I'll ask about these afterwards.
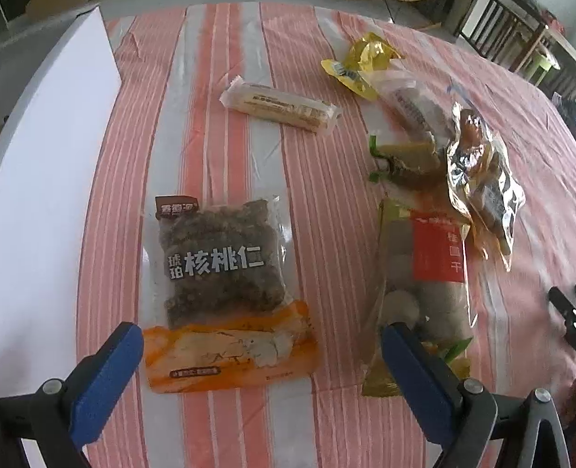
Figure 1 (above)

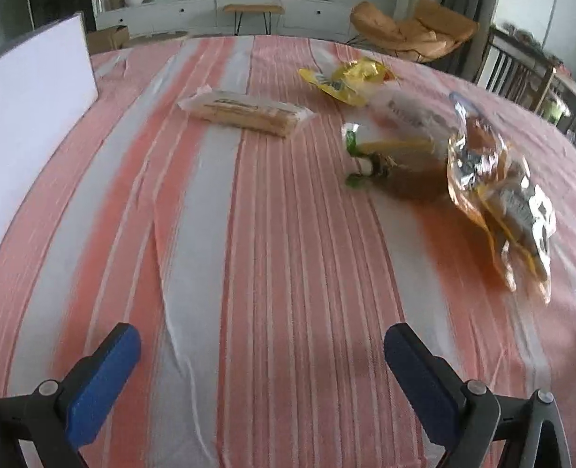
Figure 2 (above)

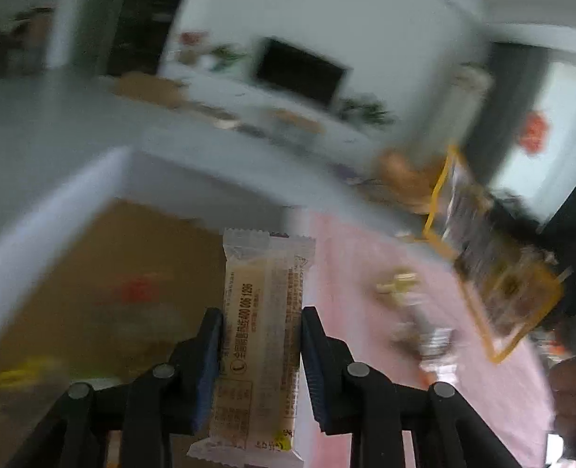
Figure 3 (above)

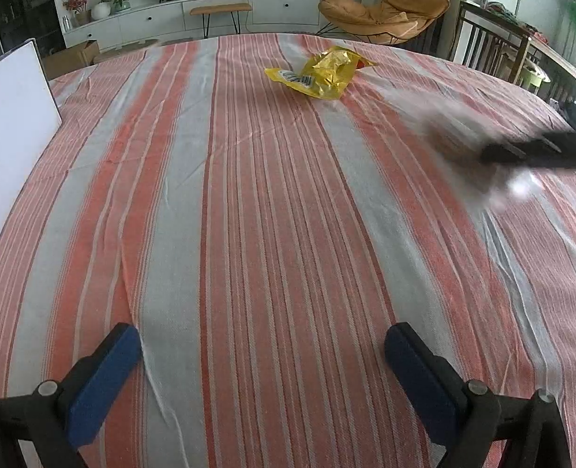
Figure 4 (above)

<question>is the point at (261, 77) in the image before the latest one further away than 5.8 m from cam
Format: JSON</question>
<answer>{"answer": false}</answer>
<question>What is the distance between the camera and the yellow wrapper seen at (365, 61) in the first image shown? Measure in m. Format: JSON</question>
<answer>{"answer_m": 0.271}</answer>
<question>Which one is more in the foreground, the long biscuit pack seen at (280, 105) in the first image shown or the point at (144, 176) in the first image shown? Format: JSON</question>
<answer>{"answer": "point at (144, 176) in the first image shown"}</answer>
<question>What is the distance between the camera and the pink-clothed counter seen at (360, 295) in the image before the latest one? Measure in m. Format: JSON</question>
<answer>{"answer_m": 0.486}</answer>
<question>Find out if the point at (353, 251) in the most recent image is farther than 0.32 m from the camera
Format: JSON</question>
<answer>{"answer": false}</answer>
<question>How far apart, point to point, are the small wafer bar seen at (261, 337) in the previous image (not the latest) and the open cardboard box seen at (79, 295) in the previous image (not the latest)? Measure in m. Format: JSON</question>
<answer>{"answer_m": 0.269}</answer>
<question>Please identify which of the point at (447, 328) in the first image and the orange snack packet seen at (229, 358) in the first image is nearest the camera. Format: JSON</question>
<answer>{"answer": "point at (447, 328) in the first image"}</answer>
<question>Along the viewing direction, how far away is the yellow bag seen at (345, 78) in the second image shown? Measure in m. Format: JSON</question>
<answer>{"answer_m": 0.234}</answer>
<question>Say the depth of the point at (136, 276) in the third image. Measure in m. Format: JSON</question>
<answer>{"answer_m": 0.313}</answer>
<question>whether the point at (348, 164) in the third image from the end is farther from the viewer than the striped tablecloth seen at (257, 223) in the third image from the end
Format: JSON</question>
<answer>{"answer": true}</answer>
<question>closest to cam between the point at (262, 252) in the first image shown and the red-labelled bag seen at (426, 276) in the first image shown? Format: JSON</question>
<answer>{"answer": "red-labelled bag seen at (426, 276) in the first image shown"}</answer>
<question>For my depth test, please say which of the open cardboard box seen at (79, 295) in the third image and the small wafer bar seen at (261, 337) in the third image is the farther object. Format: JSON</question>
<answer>{"answer": "open cardboard box"}</answer>
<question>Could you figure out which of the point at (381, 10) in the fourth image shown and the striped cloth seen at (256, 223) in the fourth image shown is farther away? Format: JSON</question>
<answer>{"answer": "point at (381, 10) in the fourth image shown"}</answer>
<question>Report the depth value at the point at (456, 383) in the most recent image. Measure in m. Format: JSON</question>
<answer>{"answer_m": 0.066}</answer>
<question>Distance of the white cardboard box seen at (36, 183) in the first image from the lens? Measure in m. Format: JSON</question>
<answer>{"answer_m": 0.108}</answer>
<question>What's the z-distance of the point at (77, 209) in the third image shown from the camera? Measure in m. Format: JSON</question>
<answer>{"answer_m": 0.302}</answer>
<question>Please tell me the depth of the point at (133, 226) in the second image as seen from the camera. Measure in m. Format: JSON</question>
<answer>{"answer_m": 0.133}</answer>
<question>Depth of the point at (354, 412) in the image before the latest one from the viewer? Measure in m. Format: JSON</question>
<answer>{"answer_m": 0.063}</answer>
